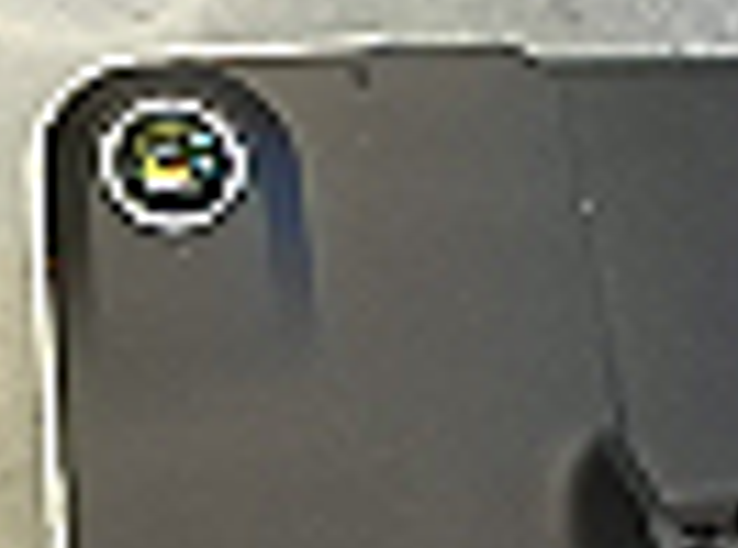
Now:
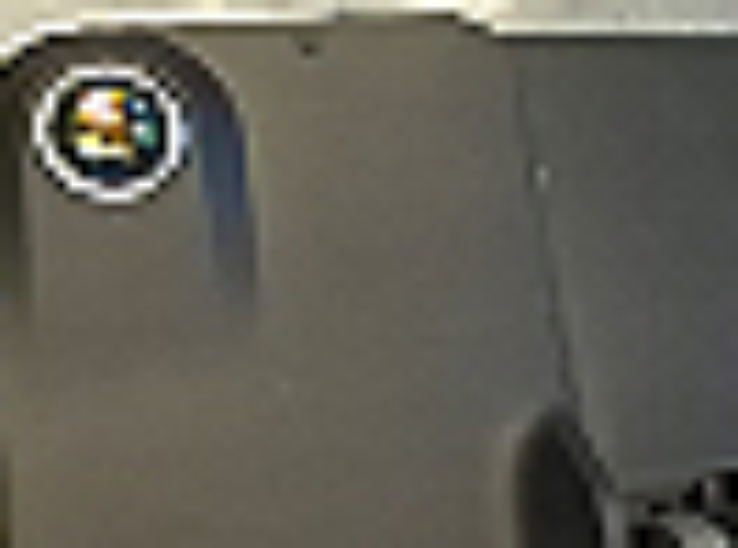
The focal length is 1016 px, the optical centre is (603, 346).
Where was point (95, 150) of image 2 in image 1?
[159, 184]
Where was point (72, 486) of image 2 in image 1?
[138, 511]
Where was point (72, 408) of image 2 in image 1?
[138, 435]
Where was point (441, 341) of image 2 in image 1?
[494, 367]
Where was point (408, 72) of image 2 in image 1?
[459, 103]
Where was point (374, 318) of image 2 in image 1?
[429, 345]
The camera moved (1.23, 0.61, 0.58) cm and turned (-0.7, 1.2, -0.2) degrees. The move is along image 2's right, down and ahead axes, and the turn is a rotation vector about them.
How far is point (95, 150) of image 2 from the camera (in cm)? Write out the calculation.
Same point in image 1: (159, 184)
Lens distortion: small
Without the rotation = (159, 184) rotated by (0.7, -1.2, 0.2) degrees = (133, 168)
Shift in x = 133 - 95 = 38 px
Pixels from centre = 133 - 603 = -470 px
Depth = (focal length · move right - pixels from centre · move ahead) / shift = (1016 · 1.23 - (-470) · 0.58) / 38 = (1249.68 - (-272.6)) / 38 = 1522.28 / 38 = 40.1 cm
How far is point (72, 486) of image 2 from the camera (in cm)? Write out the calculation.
Same point in image 1: (138, 511)
Lens distortion: small
Without the rotation = (138, 511) rotated by (0.7, -1.2, 0.2) degrees = (112, 498)
Shift in x = 112 - 72 = 40 px
Pixels from centre = 112 - 603 = -491 px
Depth = (focal length · move right - pixels from centre · move ahead) / shift = (1016 · 1.23 - (-491) · 0.58) / 40 = (1249.68 - (-284.78)) / 40 = 1534.46 / 40 = 38.4 cm
